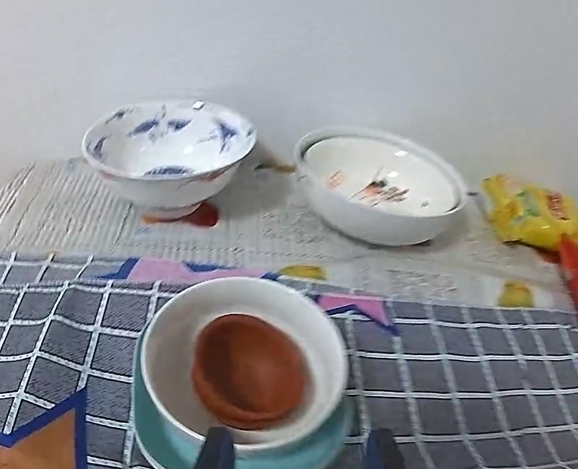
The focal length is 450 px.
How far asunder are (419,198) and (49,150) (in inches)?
19.18

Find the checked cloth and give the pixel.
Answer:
(488,376)

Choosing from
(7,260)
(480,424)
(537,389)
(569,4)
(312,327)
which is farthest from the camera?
(569,4)

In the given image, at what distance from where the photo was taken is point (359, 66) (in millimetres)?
524

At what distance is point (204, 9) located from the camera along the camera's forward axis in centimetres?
46.5

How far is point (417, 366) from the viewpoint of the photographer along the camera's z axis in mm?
354

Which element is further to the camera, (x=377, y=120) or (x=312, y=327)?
(x=377, y=120)

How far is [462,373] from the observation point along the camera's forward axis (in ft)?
1.164

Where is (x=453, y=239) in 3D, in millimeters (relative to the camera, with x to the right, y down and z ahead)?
(201, 0, 520)

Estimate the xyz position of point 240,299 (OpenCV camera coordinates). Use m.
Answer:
(-0.032, 0.043, 0.292)

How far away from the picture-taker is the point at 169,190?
1.309ft

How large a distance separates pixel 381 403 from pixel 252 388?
114 millimetres

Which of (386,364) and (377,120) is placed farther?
(377,120)

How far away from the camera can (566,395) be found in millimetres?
351

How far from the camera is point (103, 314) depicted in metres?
0.338

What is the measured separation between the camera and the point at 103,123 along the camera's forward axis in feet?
1.511

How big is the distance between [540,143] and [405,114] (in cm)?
22.6

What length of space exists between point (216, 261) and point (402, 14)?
1.203 feet
